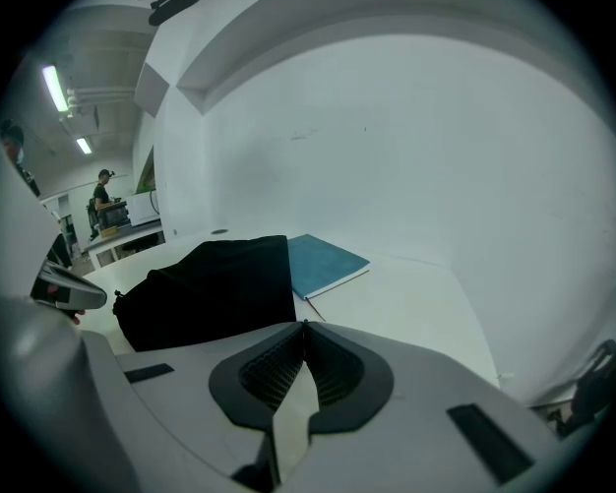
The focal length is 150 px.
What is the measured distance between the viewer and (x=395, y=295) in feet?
0.68

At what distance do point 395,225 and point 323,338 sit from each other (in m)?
0.30

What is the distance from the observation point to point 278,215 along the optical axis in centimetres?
46.5

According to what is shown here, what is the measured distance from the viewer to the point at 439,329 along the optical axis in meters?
0.14

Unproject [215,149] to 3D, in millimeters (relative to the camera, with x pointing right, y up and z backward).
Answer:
(-415, 435, -529)

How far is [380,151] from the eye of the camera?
0.27 meters

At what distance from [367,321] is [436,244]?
0.793ft

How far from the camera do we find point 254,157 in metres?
0.44

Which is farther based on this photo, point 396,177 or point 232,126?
point 232,126

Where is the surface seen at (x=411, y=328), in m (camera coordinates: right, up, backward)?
(0.135, -0.106, -0.154)

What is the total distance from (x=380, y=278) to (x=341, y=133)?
0.33m

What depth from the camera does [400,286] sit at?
8.78 inches

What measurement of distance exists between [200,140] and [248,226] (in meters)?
0.55

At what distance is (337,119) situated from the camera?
0.927ft

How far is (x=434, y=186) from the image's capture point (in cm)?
23.2

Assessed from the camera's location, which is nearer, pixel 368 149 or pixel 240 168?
pixel 368 149

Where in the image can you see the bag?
(217, 283)
